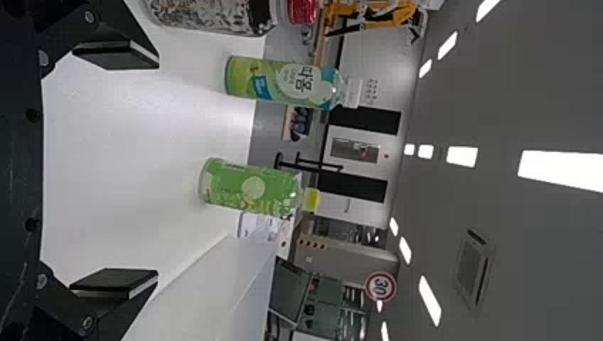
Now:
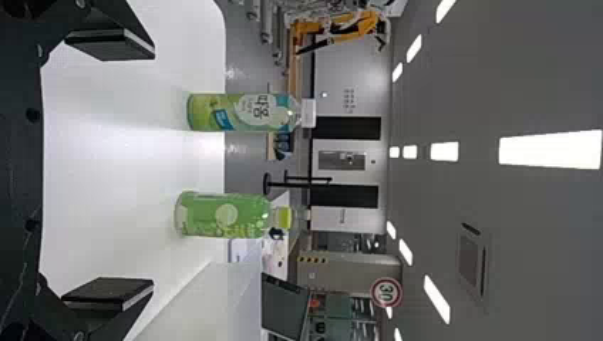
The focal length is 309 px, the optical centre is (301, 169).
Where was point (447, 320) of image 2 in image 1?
[436, 322]
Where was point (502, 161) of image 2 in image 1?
[521, 173]
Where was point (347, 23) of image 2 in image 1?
[383, 10]
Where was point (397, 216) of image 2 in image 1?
[402, 213]
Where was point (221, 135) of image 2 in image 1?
[252, 104]
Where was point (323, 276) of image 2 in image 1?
[320, 261]
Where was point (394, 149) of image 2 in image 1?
[410, 147]
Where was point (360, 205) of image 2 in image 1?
[366, 197]
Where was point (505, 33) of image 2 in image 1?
[549, 41]
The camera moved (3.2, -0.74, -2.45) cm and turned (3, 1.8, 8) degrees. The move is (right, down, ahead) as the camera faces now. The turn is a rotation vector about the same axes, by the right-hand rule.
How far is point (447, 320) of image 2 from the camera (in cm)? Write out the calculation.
Same point in image 1: (436, 322)
Lens distortion: small
With the camera's turn undone = (436, 322) rotated by (-3, -1.8, -8) degrees = (449, 320)
Disparity in x = 449 − 447 = 2 px, too small to triangulate
Depth ≈ 445.0 cm
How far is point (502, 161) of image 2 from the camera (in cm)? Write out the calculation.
Same point in image 1: (521, 173)
Lens distortion: small
With the camera's turn undone = (521, 173) rotated by (-3, -1.8, -8) degrees = (506, 160)
Disparity in x = 506 − 502 = 4 px, too small to triangulate
Depth ≈ 310.6 cm
